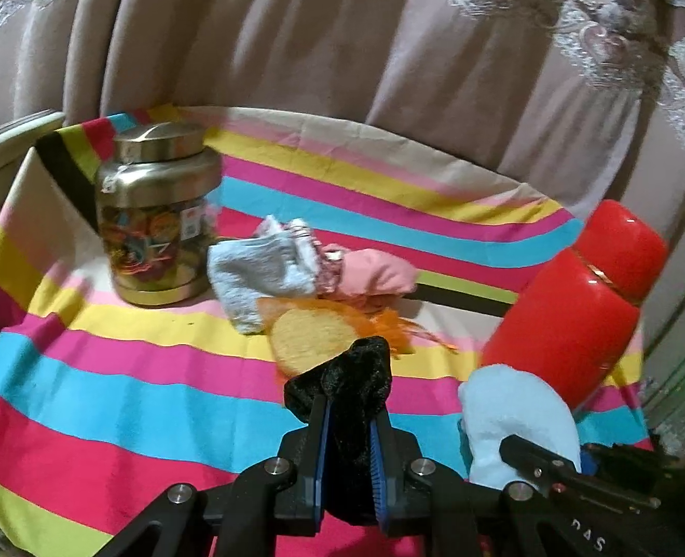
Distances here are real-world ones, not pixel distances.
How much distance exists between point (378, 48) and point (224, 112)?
0.934 feet

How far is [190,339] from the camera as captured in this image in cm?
26.3

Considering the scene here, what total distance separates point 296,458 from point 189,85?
600 millimetres

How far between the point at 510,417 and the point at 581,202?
61.6 cm

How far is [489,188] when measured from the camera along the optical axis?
58.7 cm

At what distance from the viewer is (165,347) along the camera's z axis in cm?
24.9

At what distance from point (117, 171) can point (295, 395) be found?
9.96 inches

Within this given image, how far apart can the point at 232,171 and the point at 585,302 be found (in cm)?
53.0

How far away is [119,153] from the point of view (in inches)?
8.88

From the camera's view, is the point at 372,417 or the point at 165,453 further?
the point at 165,453

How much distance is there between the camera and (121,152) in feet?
0.735

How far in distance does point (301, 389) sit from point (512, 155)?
0.652 m

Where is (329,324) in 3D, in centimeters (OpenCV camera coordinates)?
(-1.1, 4.1, 28.4)

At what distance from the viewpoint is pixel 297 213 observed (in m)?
0.518

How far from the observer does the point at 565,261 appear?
0.750 ft

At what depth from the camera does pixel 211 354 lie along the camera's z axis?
257mm

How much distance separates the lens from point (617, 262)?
185mm

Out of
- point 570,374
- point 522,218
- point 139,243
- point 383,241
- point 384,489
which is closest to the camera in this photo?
point 384,489

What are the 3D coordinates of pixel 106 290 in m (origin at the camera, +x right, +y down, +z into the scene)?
(-0.259, 0.004, 0.282)

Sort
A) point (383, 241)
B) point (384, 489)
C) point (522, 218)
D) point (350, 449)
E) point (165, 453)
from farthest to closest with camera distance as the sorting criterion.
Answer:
point (522, 218) > point (383, 241) > point (165, 453) > point (350, 449) > point (384, 489)

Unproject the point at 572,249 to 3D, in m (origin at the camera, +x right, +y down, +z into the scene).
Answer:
(0.201, -0.032, 0.227)

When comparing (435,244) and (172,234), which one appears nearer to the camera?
(172,234)

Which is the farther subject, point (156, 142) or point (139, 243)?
point (139, 243)
